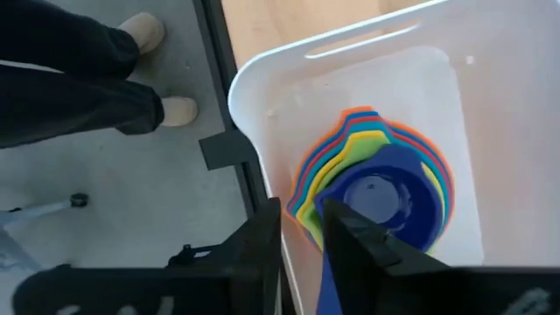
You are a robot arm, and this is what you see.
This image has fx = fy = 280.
(1) To slide the measuring cups at (376, 197) away from the centre of the photo, which side of it should you push on, left or right?
Solution: Left.
(2) If you covered the right half of this photo with your hand, would most of the measuring cups at (376, 197) still be visible?
Solution: No.
